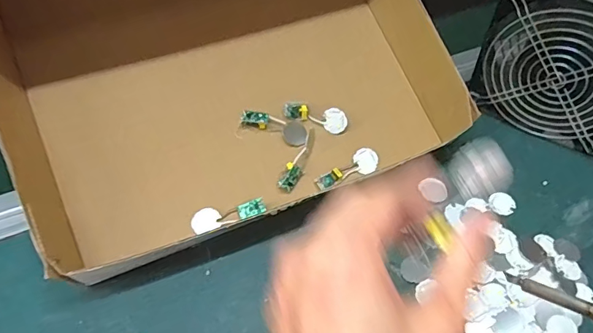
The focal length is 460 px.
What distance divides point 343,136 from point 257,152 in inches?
3.32

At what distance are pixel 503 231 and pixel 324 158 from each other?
175 millimetres

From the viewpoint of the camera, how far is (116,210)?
1.326ft

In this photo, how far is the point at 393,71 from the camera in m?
0.49

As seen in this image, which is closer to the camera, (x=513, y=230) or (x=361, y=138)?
(x=513, y=230)

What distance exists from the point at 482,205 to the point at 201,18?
360 millimetres

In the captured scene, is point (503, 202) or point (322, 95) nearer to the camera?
point (503, 202)

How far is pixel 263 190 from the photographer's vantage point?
1.406ft

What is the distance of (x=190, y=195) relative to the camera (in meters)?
0.42

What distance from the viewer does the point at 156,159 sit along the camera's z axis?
0.43 meters

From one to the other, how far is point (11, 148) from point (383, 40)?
0.35 metres

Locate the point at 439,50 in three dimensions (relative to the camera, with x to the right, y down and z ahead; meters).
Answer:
(0.138, -0.111, 0.438)

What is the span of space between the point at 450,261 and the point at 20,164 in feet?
1.09

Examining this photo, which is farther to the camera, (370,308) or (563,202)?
(563,202)

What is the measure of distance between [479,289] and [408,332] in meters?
0.24

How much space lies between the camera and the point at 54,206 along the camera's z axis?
0.39 meters

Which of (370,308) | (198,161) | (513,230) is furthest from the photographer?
(198,161)

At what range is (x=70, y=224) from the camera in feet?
1.31

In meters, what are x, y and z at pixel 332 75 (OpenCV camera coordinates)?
(0.038, -0.092, 0.479)

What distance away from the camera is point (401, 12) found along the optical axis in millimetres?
480

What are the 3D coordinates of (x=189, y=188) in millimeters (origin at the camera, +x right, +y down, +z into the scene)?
(-93, 20, 423)

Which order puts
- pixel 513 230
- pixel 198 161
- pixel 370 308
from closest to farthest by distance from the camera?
1. pixel 370 308
2. pixel 513 230
3. pixel 198 161

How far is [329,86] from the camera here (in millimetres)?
474
